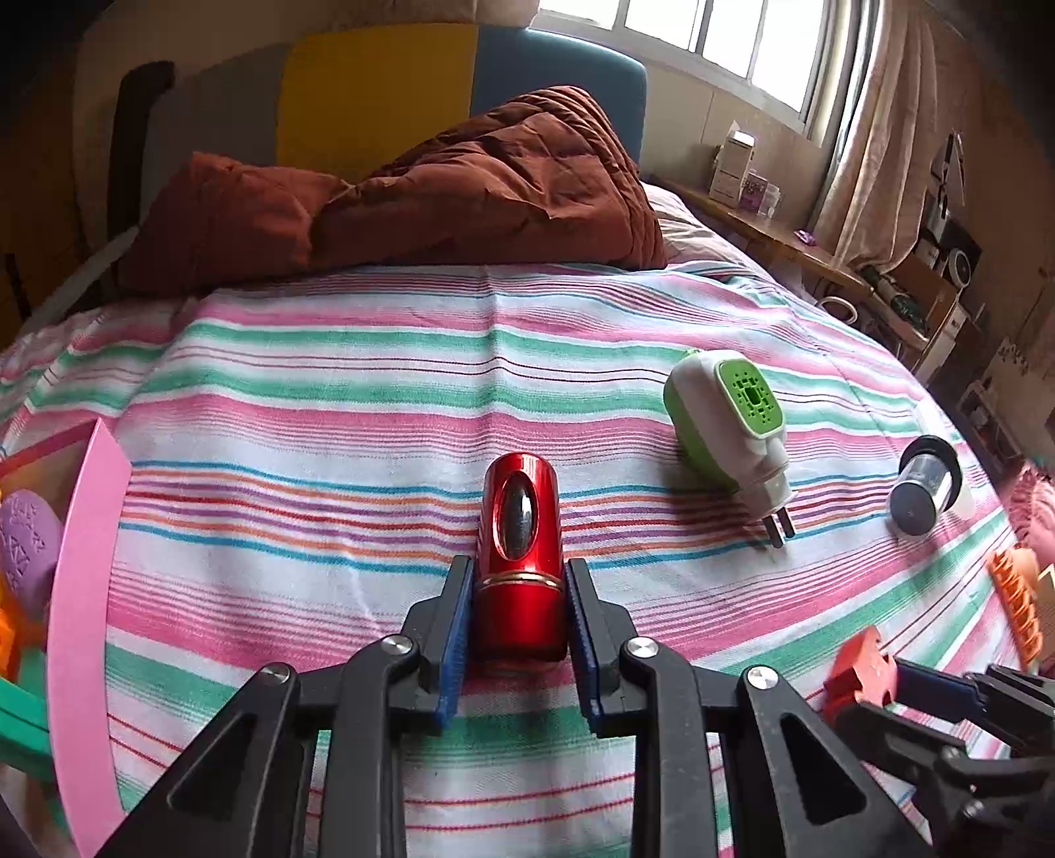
gripper opening for the shiny red cylinder @ <518, 600> ... 24 millimetres.
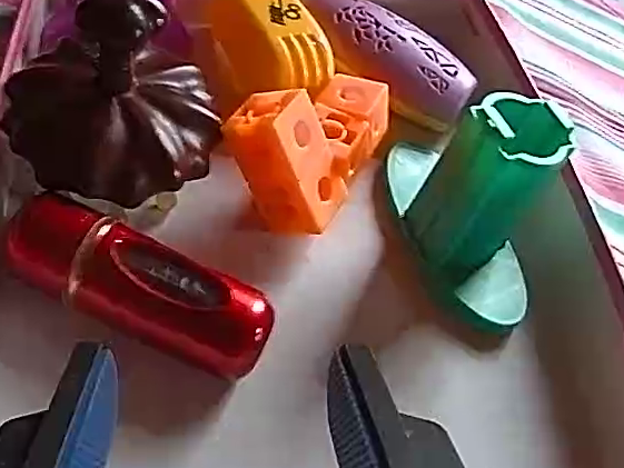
gripper opening for the red cylinder @ <121, 276> ... 24 millimetres.
